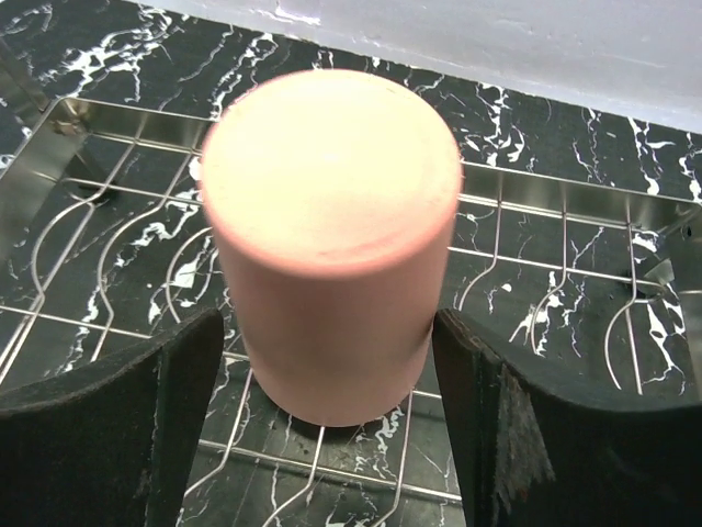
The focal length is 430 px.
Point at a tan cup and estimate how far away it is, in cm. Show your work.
Position in the image: (332, 175)
Opposite edges: (212, 226), (444, 267)
Apparent span = sqrt((444 - 212)^2 + (267 - 226)^2) = 236 px
True span ≈ 5.6 cm
Depth = focal length * true span / apparent span = 430 * 5.6 / 236 = 10.2 cm
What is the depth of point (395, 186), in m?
0.093
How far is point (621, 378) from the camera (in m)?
0.258
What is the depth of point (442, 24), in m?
0.365
